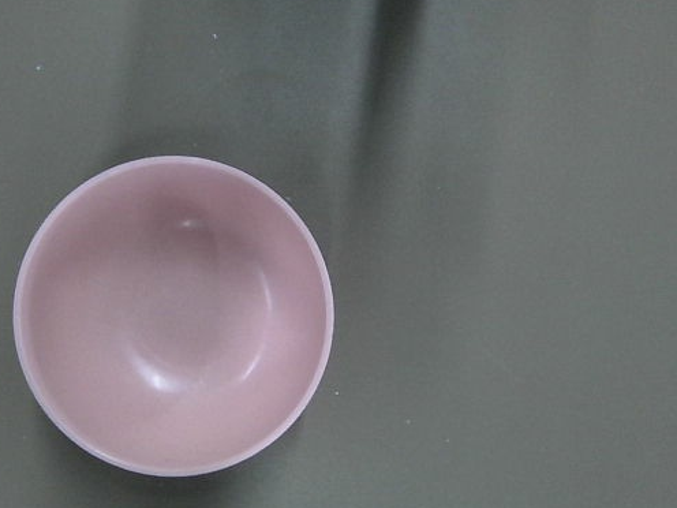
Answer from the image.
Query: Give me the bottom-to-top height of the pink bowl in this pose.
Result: Its top is 5 centimeters up.
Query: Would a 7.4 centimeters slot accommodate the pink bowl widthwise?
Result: Nope.
